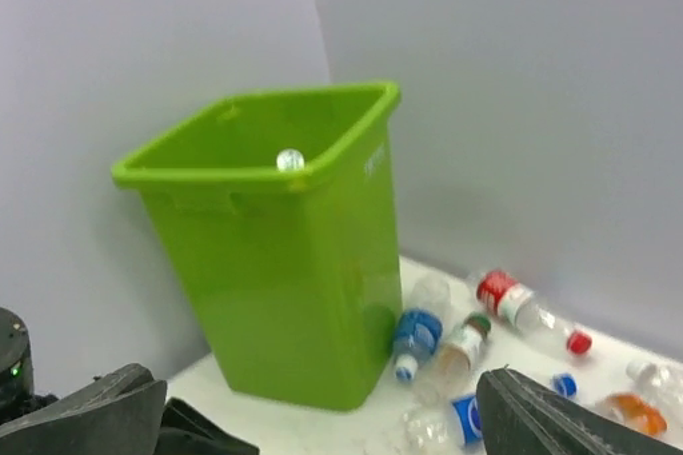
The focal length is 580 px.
The tall lime-green plastic bin appears at a camera distance of 65.1cm.
Measured across, the tall lime-green plastic bin comes to 31.9cm.
A straight line from the red cap located at (579,344) to the tall lime-green plastic bin located at (276,236) would be 44.6cm long.
At its longest, the tall lime-green plastic bin measures roughly 44.9cm.
The red cap is at a depth of 79.2cm.
